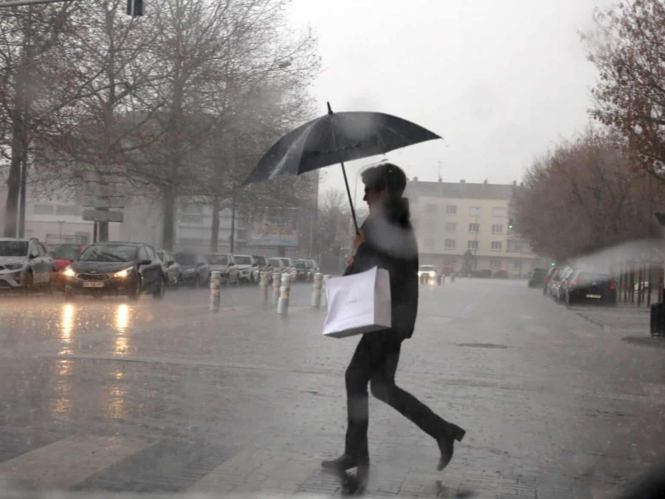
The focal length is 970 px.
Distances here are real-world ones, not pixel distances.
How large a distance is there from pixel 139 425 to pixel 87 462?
50.2 inches

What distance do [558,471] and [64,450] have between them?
10.3 ft

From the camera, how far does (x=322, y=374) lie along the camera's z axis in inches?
421

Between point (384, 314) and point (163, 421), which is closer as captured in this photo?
point (384, 314)

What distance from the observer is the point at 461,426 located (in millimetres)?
7709

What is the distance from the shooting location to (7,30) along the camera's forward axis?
83.5 ft

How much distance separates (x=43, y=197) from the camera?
52.6 m

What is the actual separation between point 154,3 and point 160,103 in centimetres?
427

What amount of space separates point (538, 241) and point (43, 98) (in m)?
46.6

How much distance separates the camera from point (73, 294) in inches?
1008

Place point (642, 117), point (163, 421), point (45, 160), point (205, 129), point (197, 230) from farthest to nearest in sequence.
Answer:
point (197, 230) → point (205, 129) → point (45, 160) → point (642, 117) → point (163, 421)

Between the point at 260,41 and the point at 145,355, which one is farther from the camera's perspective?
the point at 260,41

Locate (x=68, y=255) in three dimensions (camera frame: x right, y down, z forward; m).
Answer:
(-9.31, 0.20, 34.60)

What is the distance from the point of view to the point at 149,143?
3824 cm

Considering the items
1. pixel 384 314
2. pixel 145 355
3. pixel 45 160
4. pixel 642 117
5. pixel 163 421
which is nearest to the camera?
pixel 384 314

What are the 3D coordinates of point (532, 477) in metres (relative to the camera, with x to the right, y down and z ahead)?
(1.21, 1.38, 5.89)

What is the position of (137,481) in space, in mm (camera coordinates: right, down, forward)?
(-1093, 1297, 5480)

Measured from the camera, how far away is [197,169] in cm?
4271

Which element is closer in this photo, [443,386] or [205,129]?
[443,386]

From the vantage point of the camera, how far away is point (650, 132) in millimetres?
22738

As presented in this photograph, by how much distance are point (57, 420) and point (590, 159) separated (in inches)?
1560

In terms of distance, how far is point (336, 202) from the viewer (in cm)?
6876

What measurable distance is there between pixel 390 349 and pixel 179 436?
1976mm
